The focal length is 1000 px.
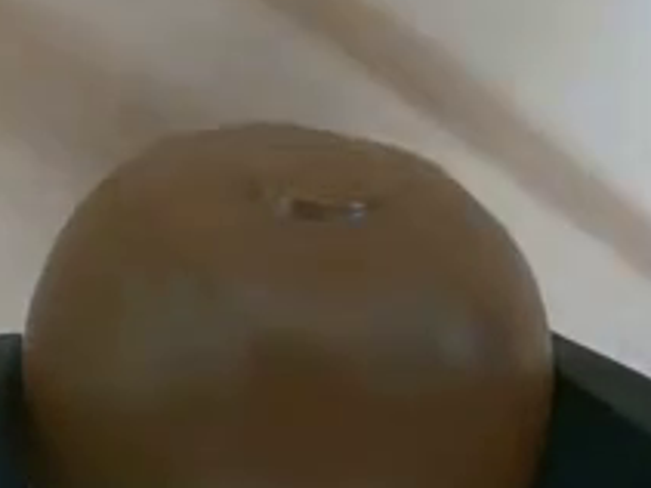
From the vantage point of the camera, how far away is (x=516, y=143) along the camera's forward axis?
13.7cm

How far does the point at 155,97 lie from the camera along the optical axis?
0.13 metres

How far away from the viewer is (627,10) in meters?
0.13

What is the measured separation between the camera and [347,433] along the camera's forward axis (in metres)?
0.08

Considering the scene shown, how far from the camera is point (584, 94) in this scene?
134 millimetres

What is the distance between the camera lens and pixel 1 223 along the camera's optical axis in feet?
0.44

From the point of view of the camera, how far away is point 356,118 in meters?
0.13

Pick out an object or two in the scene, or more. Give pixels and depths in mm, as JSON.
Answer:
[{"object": "brown round fruit", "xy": [285, 378], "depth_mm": 84}]

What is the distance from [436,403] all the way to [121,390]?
0.088 ft

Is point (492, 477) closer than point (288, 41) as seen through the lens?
Yes

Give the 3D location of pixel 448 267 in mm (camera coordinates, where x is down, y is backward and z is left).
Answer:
(2, -91, -10)

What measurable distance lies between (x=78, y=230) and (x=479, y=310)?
0.04m

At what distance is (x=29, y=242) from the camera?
5.39 inches

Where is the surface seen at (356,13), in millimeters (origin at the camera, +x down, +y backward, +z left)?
(-29, -125, -3)

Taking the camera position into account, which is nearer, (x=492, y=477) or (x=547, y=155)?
(x=492, y=477)
